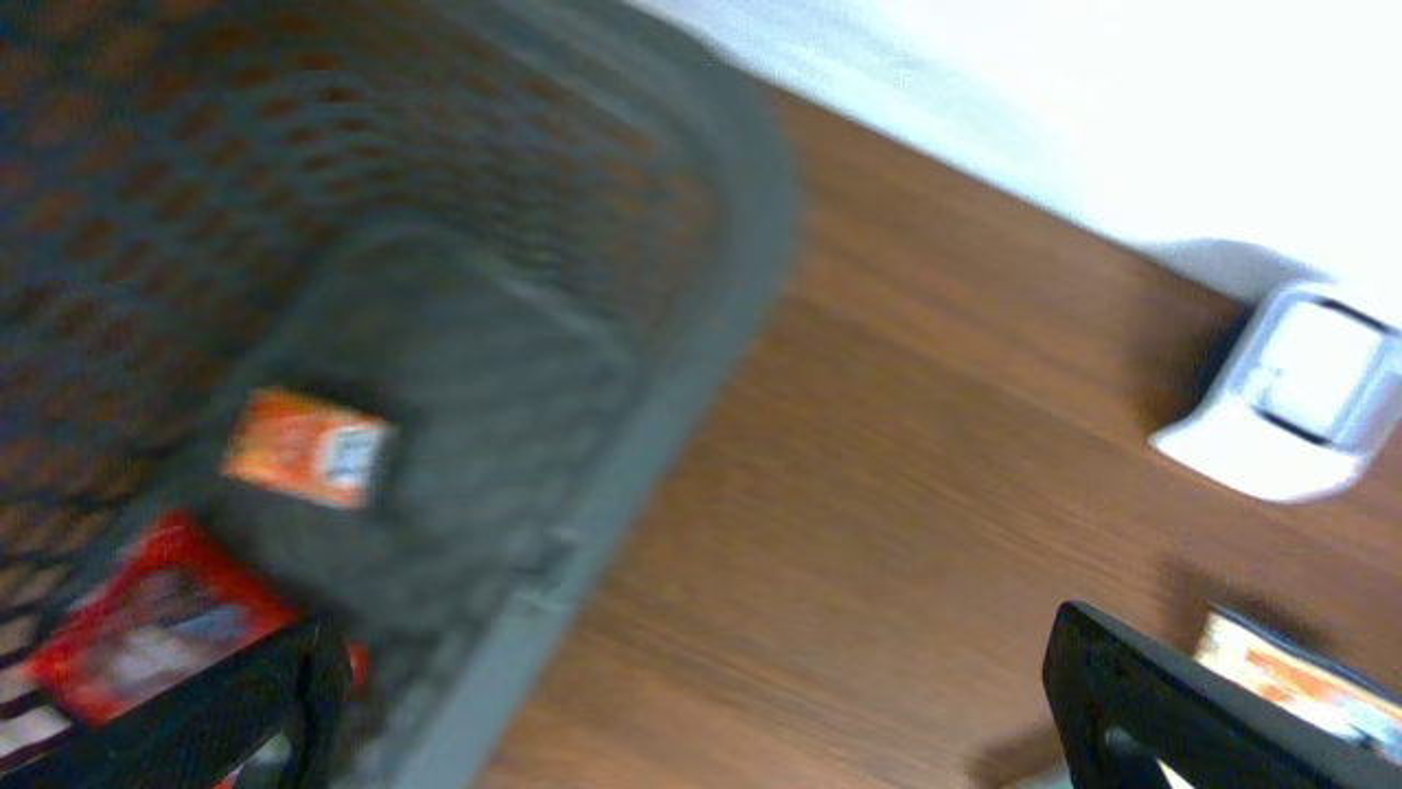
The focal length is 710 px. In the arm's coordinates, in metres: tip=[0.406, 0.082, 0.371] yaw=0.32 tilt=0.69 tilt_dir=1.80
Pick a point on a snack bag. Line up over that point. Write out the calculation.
Snack bag: pixel (303, 448)
Going straight down, the gripper lands at: (654, 580)
Offset right in the image ~ -0.205 m
Offset up in the image ~ 0.072 m
Image right, in the arm's axes = (cos(yaw), sin(yaw)) = (cos(0.32), sin(0.32)) = (0.949, 0.315)
Image up, in the arm's axes = (-sin(yaw), cos(yaw)) = (-0.315, 0.949)
Move = offset right * image right + offset up * image up = -0.205 * (0.949, 0.315) + 0.072 * (-0.315, 0.949) = (-0.217, 0.004) m
New position = tip + move = (0.406, 0.082) + (-0.217, 0.004) = (0.189, 0.086) m
Distance to move = sqrt((-0.217)**2 + 0.004**2) = 0.217 m
Lined up already (within 0.02 m)? 0.217 >= 0.02, so no
